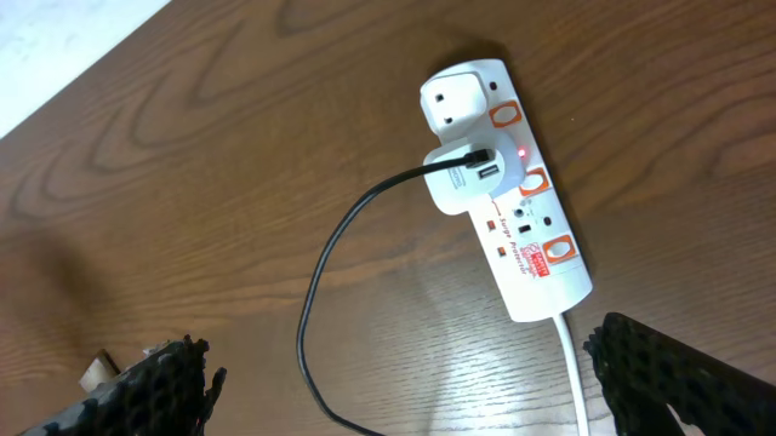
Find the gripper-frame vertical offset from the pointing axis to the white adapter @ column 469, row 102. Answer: up: 1.0 inches
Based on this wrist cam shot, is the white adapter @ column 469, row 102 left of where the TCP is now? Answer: nope
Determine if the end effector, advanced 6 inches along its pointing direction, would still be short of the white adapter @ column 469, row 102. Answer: yep
